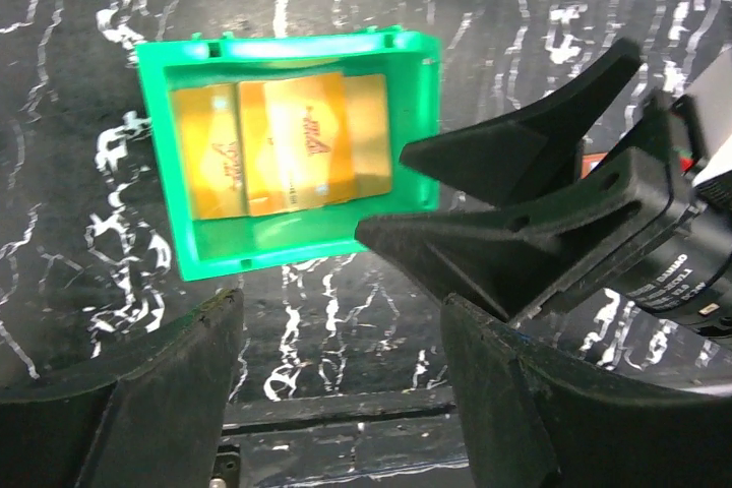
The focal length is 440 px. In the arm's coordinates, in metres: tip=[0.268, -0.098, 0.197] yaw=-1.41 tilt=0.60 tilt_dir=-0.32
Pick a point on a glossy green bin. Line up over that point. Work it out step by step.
Glossy green bin: at (224, 246)
Spot straight below the gripper: (270, 193)
Gap right in the image: about -0.035 m
Gap up in the image: about -0.020 m
Image right, in the arm's axes = (cos(yaw), sin(yaw)) = (cos(-1.41), sin(-1.41)) = (0.160, -0.987)
Image up, in the arm's axes = (-sin(yaw), cos(yaw)) = (0.987, 0.160)
Move = gap right * image right + gap up * image up = -0.035 * (0.160, -0.987) + (-0.020) * (0.987, 0.160) = (-0.025, 0.031) m
Goal = tip + move = (0.268, -0.098) + (-0.025, 0.031) = (0.243, -0.067) m
Length of the move = sqrt((-0.025)^2 + 0.031^2) = 0.040 m
Lined up before moving (within 0.02 m)? 0.040 >= 0.02, so no
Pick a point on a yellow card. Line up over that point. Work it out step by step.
Yellow card: at (203, 106)
Spot straight below the gripper: (270, 193)
Gap right in the image: about -0.037 m
Gap up in the image: about 0.057 m
Image right, in the arm's axes = (cos(yaw), sin(yaw)) = (cos(-1.41), sin(-1.41)) = (0.160, -0.987)
Image up, in the arm's axes = (-sin(yaw), cos(yaw)) = (0.987, 0.160)
Move = gap right * image right + gap up * image up = -0.037 * (0.160, -0.987) + 0.057 * (0.987, 0.160) = (0.050, 0.046) m
Goal = tip + move = (0.268, -0.098) + (0.050, 0.046) = (0.318, -0.052) m
Length of the move = sqrt(0.050^2 + 0.046^2) = 0.068 m
Lined up before moving (within 0.02 m)? 0.068 >= 0.02, so no
